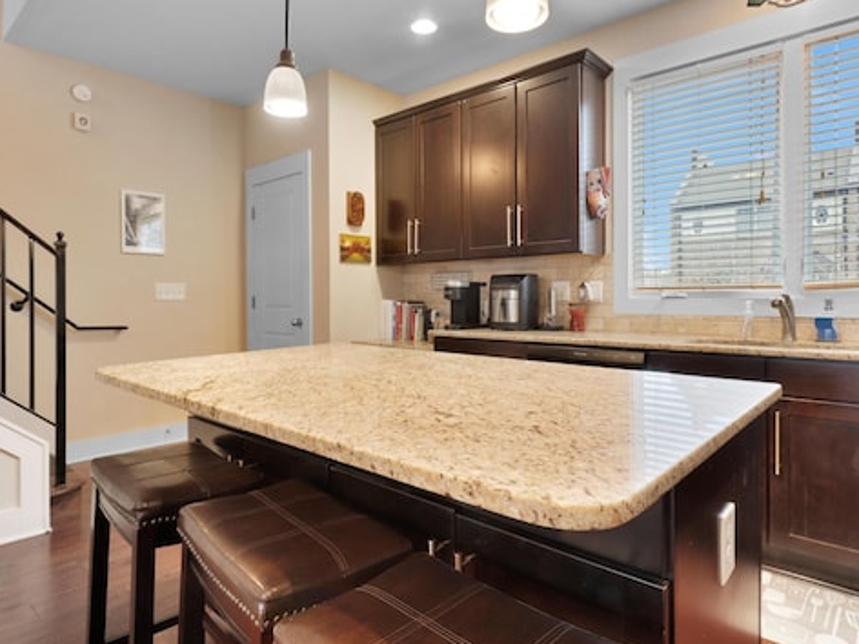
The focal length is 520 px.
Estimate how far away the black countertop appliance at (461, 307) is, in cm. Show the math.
Endpoints: (463, 281), (463, 328)
Actual size ≈ 32.3 cm
Size in the image = 328 - 281 = 47 px
Distance = focal length * actual size / size in the image = 520 * 32.3 / 47 = 357.4 cm
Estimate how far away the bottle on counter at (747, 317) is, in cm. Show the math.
Endpoints: (749, 299), (746, 340)
Actual size ≈ 21.0 cm
Size in the image = sqrt((749 - 746)^2 + (340 - 299)^2) = 41 px
Distance = focal length * actual size / size in the image = 520 * 21.0 / 41 = 266.3 cm
